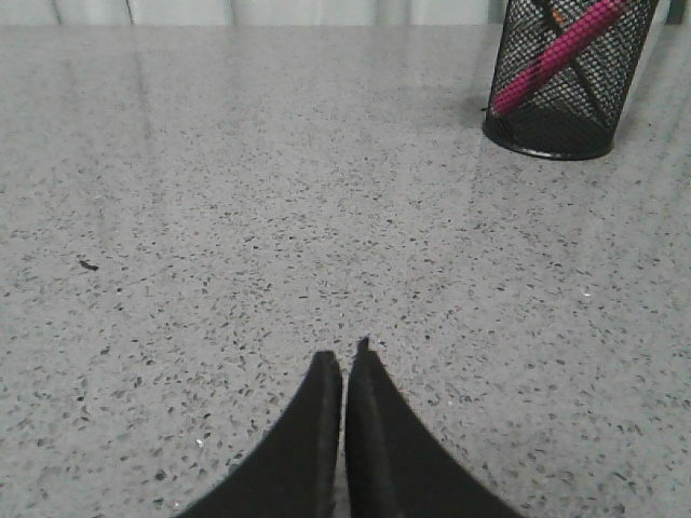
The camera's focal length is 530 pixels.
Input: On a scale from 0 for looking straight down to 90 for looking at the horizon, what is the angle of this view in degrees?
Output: Approximately 54°.
